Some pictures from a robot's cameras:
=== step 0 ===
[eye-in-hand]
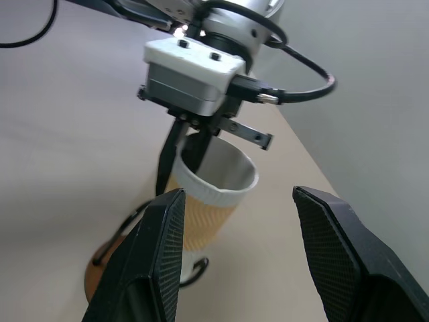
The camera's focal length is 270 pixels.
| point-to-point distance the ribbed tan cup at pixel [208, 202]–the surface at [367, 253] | 6.3 inches |
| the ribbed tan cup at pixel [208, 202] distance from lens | 8.5 inches |
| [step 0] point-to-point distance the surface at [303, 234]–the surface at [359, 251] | 1.3 inches |
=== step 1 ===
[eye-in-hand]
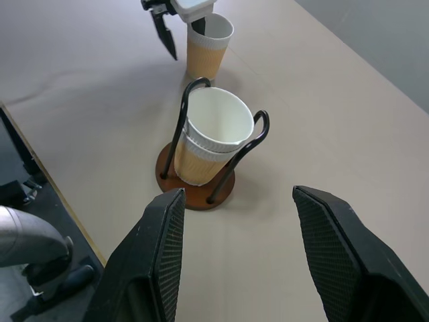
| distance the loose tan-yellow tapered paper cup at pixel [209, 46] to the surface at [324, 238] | 15.0 inches |
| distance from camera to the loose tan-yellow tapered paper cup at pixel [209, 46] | 15.8 inches |
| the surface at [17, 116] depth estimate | 12.6 inches |
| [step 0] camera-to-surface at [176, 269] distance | 3.0 inches |
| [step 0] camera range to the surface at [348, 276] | 2.5 inches |
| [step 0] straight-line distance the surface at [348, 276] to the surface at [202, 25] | 8.7 inches |
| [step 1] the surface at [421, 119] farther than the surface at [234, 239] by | 13.7 inches |
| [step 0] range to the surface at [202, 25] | 8.9 inches |
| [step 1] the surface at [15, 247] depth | 17.4 inches |
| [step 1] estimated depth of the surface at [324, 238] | 3.0 inches |
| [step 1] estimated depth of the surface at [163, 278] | 2.6 inches |
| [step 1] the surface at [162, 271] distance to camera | 2.5 inches |
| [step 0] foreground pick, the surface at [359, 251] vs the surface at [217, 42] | The surface at [359, 251] |
